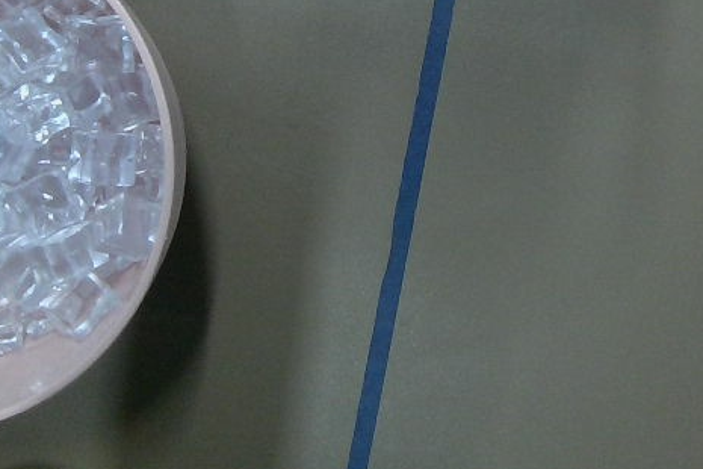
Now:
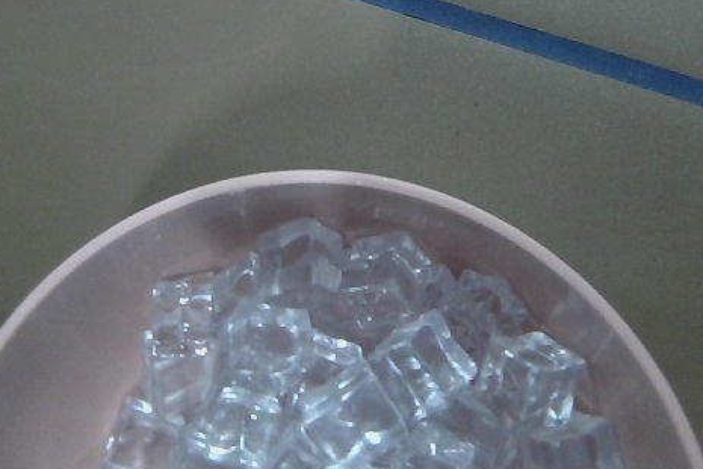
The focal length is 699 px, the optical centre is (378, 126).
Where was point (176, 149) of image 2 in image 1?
out of view
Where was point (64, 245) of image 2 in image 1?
out of view
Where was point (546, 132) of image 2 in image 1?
out of view
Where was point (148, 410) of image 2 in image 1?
out of view
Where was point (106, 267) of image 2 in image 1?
out of view
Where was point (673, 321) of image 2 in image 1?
[270, 16]
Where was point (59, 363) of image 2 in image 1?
out of view
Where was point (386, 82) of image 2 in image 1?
out of view
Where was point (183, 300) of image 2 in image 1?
out of view
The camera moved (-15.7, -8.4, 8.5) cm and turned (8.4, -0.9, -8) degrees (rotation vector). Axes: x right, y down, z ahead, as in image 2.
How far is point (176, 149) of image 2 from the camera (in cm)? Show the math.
Match in image 1: out of view, so can't triangulate
Estimated depth ≈ 28.6 cm
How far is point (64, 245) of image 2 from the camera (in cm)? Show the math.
Match in image 1: out of view, so can't triangulate
Estimated depth ≈ 28.4 cm
